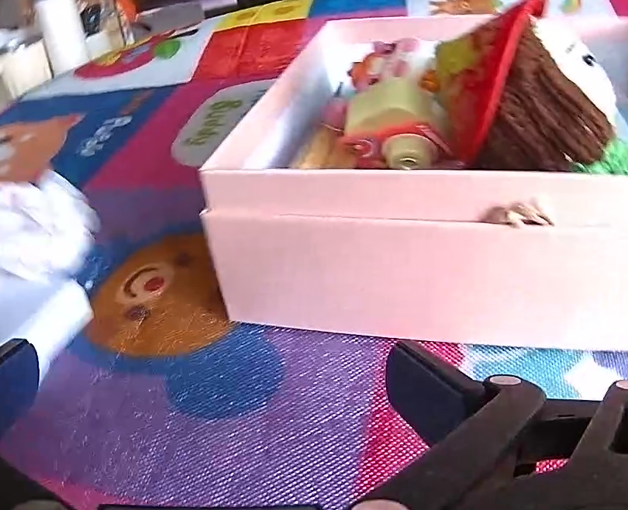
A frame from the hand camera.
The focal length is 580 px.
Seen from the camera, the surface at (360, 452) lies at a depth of 17 cm.
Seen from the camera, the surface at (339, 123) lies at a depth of 28 cm.
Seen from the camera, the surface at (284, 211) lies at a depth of 19 cm.
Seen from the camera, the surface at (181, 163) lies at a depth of 36 cm.
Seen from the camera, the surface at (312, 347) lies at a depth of 21 cm.
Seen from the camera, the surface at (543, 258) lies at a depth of 17 cm.
